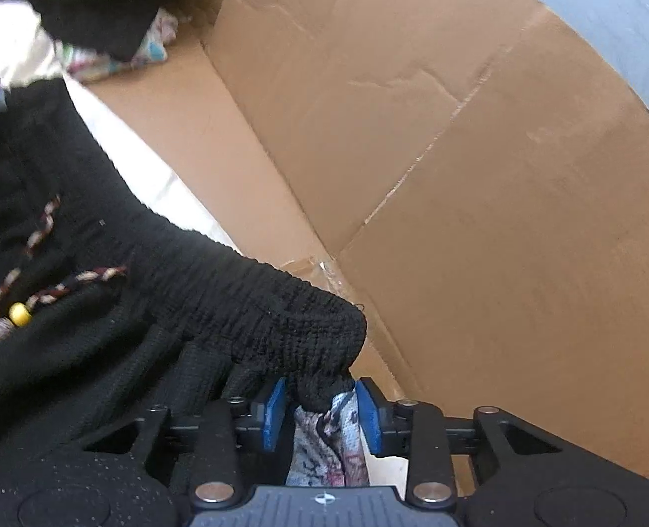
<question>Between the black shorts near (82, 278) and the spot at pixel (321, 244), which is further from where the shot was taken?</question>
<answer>The spot at pixel (321, 244).</answer>
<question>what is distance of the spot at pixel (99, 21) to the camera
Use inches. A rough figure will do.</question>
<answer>~11 inches.</answer>
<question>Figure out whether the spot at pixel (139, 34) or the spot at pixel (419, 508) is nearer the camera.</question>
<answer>The spot at pixel (419, 508).</answer>
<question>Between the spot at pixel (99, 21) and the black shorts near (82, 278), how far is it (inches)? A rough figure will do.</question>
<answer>~12 inches.</answer>
